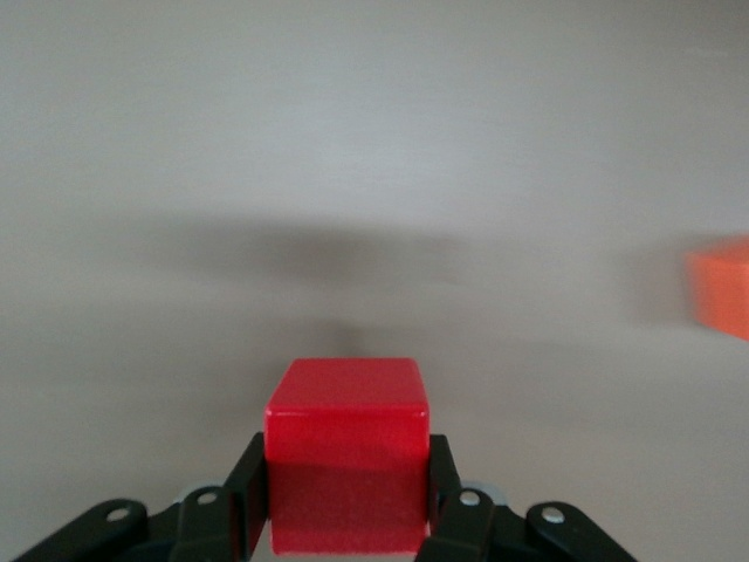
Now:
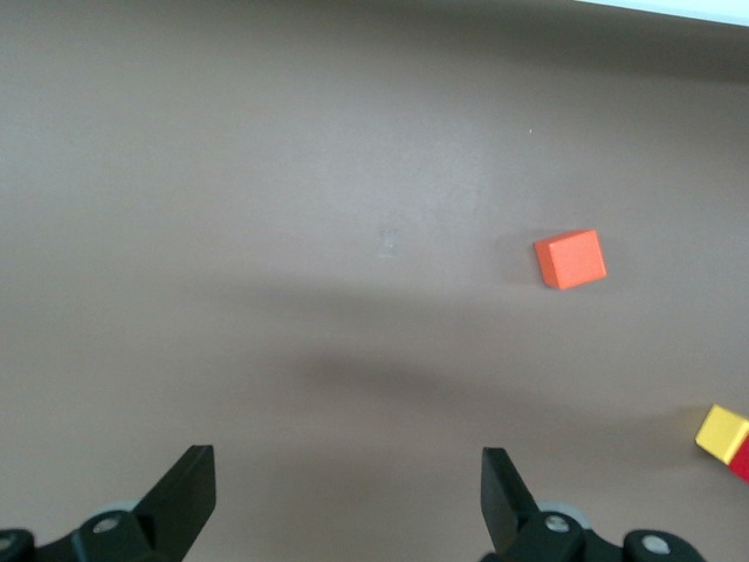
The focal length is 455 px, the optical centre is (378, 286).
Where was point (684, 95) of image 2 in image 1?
out of view
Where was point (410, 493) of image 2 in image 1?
out of view
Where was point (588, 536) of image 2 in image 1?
on the gripper
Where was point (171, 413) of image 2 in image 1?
out of view
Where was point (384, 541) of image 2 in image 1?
out of view
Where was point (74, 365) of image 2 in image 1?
out of view
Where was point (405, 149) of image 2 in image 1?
[464, 85]
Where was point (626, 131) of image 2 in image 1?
out of view
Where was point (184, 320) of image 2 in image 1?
[54, 410]
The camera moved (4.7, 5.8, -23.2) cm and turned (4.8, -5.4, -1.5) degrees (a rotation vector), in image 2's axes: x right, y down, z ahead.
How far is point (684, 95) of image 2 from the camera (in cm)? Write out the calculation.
In image 1: out of view, so can't triangulate
Depth ≈ 47.9 cm
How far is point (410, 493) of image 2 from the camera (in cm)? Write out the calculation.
In image 1: out of view, so can't triangulate
Depth ≈ 54.1 cm
